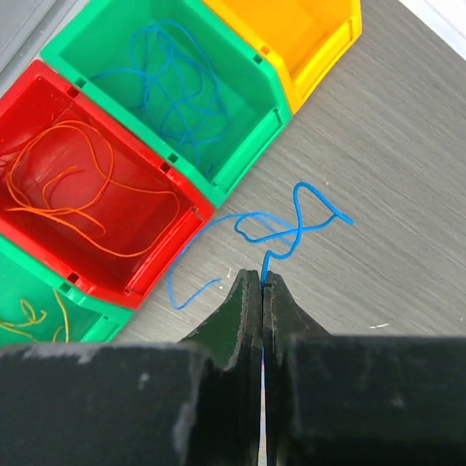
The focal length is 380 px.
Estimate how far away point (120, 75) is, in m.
0.360
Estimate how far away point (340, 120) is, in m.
0.425
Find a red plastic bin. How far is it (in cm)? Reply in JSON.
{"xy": [136, 218], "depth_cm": 37.5}
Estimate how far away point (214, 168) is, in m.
0.386
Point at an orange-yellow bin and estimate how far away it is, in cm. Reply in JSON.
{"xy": [302, 36], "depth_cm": 40.9}
